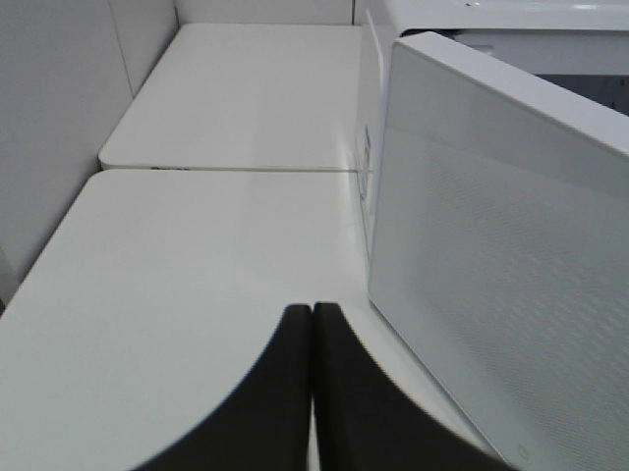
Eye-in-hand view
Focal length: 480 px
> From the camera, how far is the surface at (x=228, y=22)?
About 105.3 cm from the camera.
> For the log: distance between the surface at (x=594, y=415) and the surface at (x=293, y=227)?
It comes to 34.0 cm.
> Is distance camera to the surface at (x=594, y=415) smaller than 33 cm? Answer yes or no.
yes
